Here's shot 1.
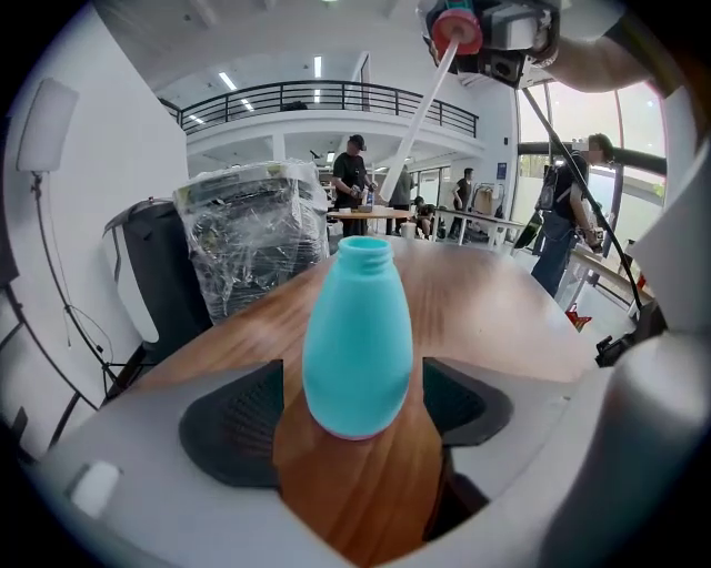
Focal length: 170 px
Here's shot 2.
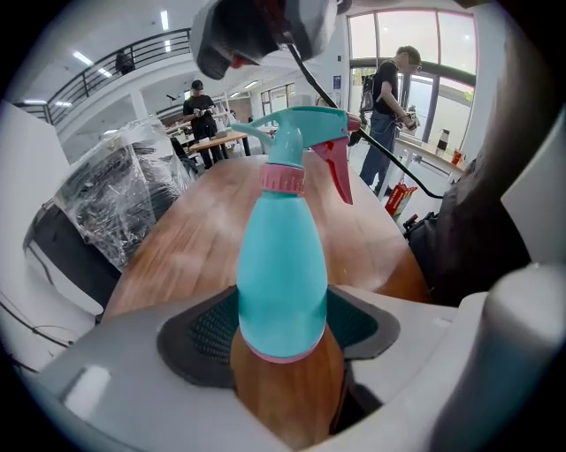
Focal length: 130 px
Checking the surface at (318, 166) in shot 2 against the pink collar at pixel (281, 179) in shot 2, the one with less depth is the pink collar at pixel (281, 179) in shot 2.
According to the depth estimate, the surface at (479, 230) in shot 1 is 3.7 m from the camera.
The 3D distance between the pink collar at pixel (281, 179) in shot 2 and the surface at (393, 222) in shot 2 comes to 0.3 m.
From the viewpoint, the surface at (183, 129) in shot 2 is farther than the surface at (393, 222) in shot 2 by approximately 2.2 m.
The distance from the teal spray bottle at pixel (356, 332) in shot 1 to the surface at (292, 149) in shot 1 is 4.8 m.
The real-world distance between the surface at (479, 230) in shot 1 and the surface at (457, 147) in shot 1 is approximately 2.2 m.
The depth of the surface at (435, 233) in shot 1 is 2.7 m.
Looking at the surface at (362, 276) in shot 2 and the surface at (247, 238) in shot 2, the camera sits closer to the surface at (247, 238) in shot 2.
